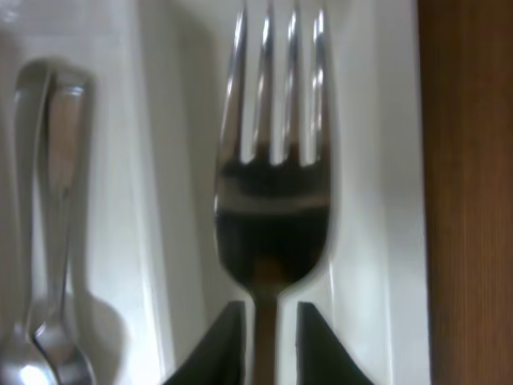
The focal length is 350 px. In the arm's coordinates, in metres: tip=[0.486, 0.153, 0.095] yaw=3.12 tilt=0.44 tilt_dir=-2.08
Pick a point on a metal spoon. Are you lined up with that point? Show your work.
Metal spoon: at (21, 367)
Spot straight below the gripper: (228, 245)
Error right in the picture ≈ -0.104 m
Error up in the picture ≈ -0.056 m
Picture right, in the arm's axes = (cos(yaw), sin(yaw)) = (cos(3.12), sin(3.12)) = (-1.000, 0.022)
Picture up, in the arm's axes = (-sin(yaw), cos(yaw)) = (-0.022, -1.000)
Move = error right × picture right + error up × picture up = -0.104 × (-1.000, 0.022) + (-0.056) × (-0.022, -1.000) = (0.105, 0.054) m
Target = tip + move = (0.486, 0.153) + (0.105, 0.054) = (0.591, 0.207) m
Length of the move = √(0.105² + 0.054²) = 0.118 m
Lined up (within 0.02 m)? 0.118 ≥ 0.02, so no
